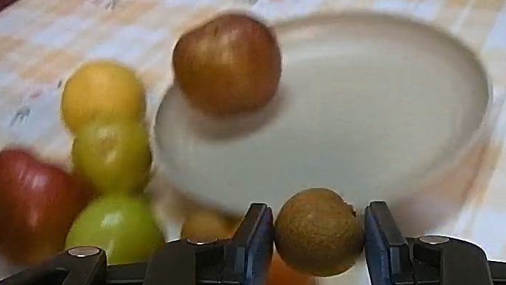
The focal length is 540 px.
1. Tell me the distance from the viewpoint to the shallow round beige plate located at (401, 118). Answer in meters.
0.316 meters
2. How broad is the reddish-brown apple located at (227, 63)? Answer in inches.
2.6 inches
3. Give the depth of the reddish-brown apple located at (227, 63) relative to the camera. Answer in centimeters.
30.7 centimeters
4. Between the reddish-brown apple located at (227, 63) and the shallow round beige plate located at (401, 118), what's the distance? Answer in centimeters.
10.6 centimeters
